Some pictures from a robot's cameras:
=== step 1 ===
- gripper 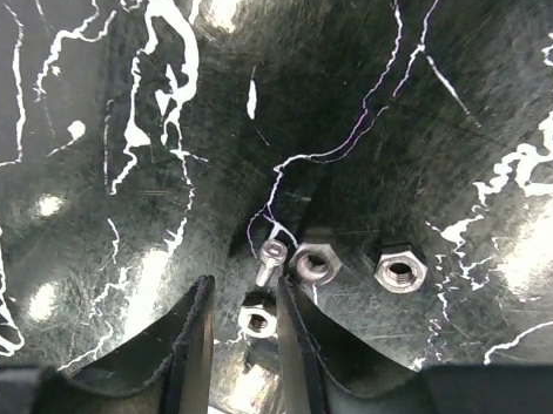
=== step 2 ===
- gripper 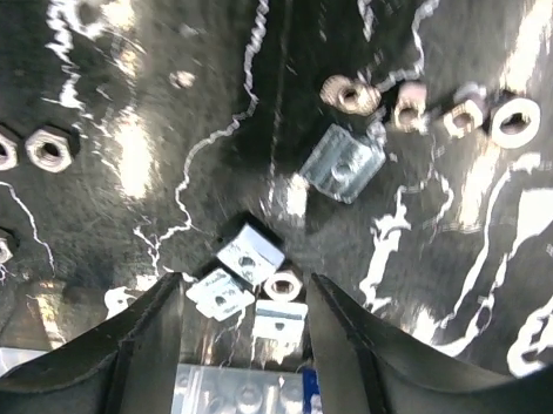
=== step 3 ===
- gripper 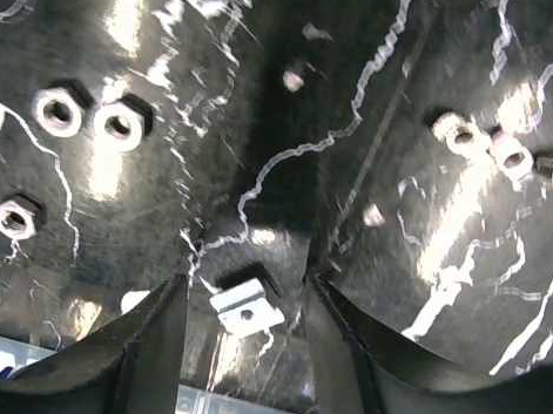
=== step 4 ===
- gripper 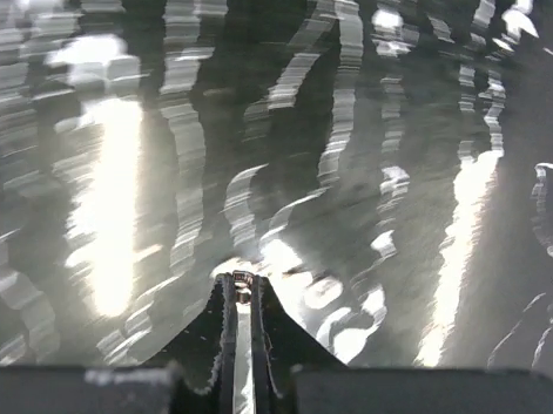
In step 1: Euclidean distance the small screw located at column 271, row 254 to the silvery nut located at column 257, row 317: 2.9 centimeters.
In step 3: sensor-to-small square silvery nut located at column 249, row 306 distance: 15.3 centimeters.
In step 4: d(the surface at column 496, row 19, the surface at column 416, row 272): 12.3 centimeters.
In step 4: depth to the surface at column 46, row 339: 25.7 centimeters.
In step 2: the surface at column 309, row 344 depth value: 19.4 centimeters.
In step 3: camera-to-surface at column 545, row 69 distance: 12.3 centimeters.
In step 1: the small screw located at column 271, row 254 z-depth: 14.6 centimeters.
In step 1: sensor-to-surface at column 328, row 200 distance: 13.5 centimeters.
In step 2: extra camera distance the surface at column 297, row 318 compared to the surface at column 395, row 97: 4.0 centimeters.
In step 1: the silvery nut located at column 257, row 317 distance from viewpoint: 16.1 centimeters.
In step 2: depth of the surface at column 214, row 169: 15.1 centimeters.
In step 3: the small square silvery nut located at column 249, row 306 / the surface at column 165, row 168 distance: 5.3 centimeters.
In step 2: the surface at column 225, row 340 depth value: 19.4 centimeters.
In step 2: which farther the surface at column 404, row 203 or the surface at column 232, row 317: The surface at column 232, row 317.
